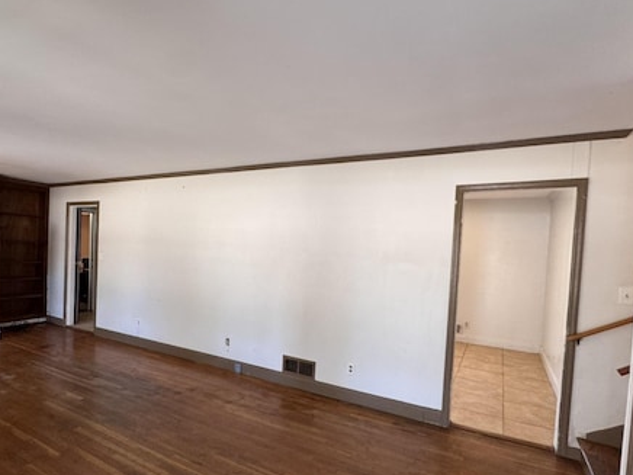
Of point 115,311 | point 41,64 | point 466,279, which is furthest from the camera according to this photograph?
point 466,279

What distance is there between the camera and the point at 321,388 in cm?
388

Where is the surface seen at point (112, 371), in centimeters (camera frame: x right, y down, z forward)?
(-238, 156, 406)

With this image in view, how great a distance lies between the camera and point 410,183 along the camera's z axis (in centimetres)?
364

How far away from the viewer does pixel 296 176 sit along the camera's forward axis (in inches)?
164

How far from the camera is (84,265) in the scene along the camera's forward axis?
727 centimetres

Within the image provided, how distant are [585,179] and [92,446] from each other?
4.15 meters

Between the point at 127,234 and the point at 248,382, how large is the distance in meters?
2.97

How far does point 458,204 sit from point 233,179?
2.53 m

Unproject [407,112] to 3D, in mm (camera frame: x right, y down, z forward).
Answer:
(579, -814, 2649)

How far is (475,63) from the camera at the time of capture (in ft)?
6.46

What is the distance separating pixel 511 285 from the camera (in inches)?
244

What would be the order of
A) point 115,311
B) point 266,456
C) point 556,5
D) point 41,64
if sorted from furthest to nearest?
point 115,311
point 266,456
point 41,64
point 556,5

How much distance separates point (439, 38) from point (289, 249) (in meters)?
2.75

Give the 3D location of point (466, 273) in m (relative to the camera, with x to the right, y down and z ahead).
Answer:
(2.43, 0.64, 6.52)

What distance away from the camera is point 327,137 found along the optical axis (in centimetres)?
325

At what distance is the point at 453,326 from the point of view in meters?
3.37

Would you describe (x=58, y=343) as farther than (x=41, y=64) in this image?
Yes

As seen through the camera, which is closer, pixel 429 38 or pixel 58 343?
pixel 429 38

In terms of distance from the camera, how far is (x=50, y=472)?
2.15m

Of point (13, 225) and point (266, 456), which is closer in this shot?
point (266, 456)

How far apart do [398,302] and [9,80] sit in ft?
11.0

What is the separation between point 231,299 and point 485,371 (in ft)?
11.0
